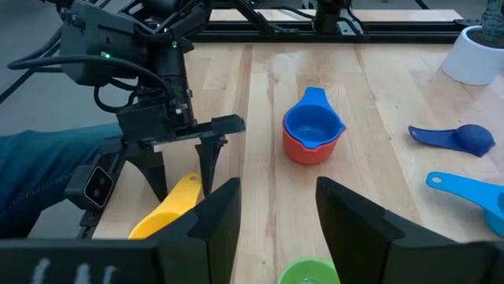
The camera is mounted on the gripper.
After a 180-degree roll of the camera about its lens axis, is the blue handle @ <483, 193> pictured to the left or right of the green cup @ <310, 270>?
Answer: Left
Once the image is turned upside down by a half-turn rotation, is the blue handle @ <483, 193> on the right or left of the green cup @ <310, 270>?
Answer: Left
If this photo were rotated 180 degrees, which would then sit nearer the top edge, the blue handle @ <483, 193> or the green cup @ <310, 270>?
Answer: The green cup
